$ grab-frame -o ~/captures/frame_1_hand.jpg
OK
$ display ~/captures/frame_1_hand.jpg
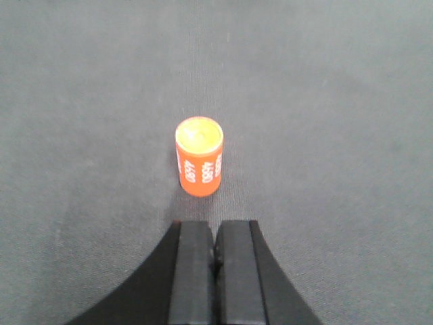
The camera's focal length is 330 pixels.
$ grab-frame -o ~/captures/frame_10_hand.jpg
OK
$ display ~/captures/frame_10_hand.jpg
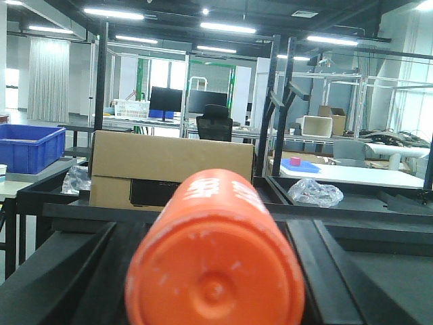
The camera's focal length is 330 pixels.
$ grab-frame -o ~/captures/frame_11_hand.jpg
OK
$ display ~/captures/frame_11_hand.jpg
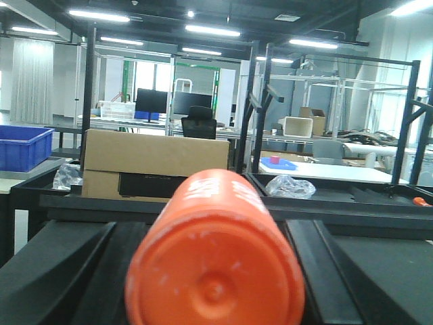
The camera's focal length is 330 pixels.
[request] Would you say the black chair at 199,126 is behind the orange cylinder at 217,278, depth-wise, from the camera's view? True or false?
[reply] true
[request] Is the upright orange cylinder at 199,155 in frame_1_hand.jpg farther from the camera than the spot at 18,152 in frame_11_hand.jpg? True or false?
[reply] false
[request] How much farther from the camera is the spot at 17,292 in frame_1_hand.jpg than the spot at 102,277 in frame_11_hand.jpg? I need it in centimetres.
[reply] 21.8 cm
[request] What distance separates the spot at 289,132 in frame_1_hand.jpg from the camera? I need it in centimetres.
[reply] 41.5 cm
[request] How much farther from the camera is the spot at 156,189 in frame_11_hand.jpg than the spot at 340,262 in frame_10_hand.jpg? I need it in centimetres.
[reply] 97.1 cm
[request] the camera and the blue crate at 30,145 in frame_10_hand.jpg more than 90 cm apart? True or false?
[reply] true
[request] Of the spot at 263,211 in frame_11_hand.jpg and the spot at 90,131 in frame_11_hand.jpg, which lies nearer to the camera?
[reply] the spot at 263,211 in frame_11_hand.jpg
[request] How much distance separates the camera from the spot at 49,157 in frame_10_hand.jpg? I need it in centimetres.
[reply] 156.9 cm
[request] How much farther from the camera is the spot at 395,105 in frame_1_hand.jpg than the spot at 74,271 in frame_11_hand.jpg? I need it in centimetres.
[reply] 36.1 cm
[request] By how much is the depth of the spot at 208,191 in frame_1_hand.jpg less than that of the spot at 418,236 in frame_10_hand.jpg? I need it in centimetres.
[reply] 67.2 cm
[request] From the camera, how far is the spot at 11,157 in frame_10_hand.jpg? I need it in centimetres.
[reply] 138.4 cm
